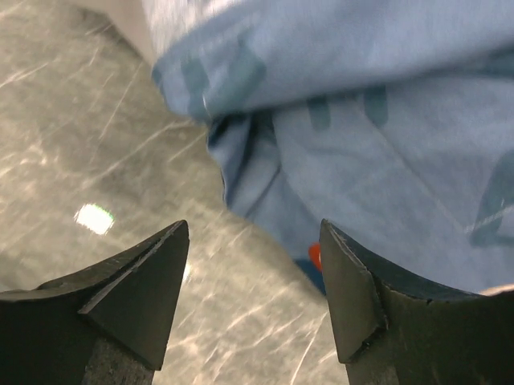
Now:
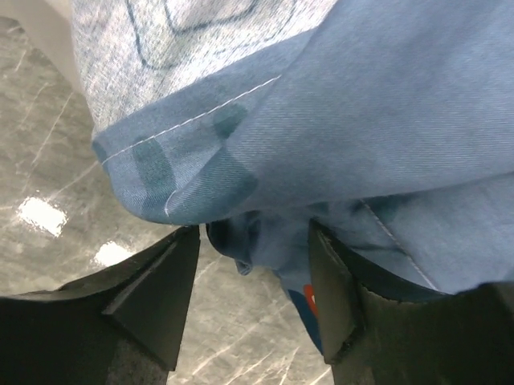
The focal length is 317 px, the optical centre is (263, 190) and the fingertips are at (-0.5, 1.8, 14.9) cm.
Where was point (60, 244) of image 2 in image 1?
[118, 206]
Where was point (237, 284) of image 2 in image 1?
[269, 249]
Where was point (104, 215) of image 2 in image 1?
[154, 183]
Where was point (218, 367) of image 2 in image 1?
[250, 325]
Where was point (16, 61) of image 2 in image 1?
[90, 57]
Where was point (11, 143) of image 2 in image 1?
[84, 122]
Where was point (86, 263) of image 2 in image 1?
[138, 223]
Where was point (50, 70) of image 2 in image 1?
[115, 64]
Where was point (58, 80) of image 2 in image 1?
[121, 71]
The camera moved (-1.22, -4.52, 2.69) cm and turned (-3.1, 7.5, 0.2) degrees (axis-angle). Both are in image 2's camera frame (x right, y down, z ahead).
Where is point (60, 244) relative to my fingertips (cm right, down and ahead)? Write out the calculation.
Match in image 1: (118, 206)
Lens distortion: small
Without the rotation = (118, 206) rotated by (3.1, -7.5, -0.2) degrees = (65, 190)
Parallax in y = 190 − 244 = -54 px
Pixels from centre = 190 − 190 = 0 px
Depth = (focal length × move down − pixels from centre × move ahead) ÷ parallax = (317 × (-4.52) − 0 × 2.69) ÷ (-54) = (-1432.84 − 0) ÷ (-54) = -1432.84 ÷ (-54) = 26.5 cm
Right of the camera ≈ -17.2 cm
Down from the camera ≈ 4.5 cm
Offset = (right, down, depth) − fingertips = (-17.2, 4.5, 26.5) − (-0.5, 1.8, 14.9) = (-16.7, 2.7, 11.6) cm
Between the fingers? no
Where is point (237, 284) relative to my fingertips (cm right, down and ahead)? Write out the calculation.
Match in image 1: (269, 249)
Lens distortion: small
Without the rotation = (269, 249) rotated by (3.1, -7.5, -0.2) degrees = (228, 232)
Parallax in y = 232 − 284 = -52 px
Pixels from centre = 232 − 190 = 42 px
Depth = (focal length × move down − pixels from centre × move ahead) ÷ parallax = (317 × (-4.52) − 42 × 2.69) ÷ (-52) = (-1432.84 − 112.98) ÷ (-52) = -1545.82 ÷ (-52) = 29.7 cm
Right of the camera = (x − centre x) × depth ÷ focal length = (237 − 263) × 29.7 ÷ 317 = -2.4 cm
Down from the camera = (y − centre y) × depth ÷ focal length = (284 − 190) × 29.7 ÷ 317 = 8.8 cm
Offset = (right, down, depth) − fingertips = (-2.4, 8.8, 29.7) − (-0.5, 1.8, 14.9) = (-1.9, 7.0, 14.8) cm
Between the fingers? no
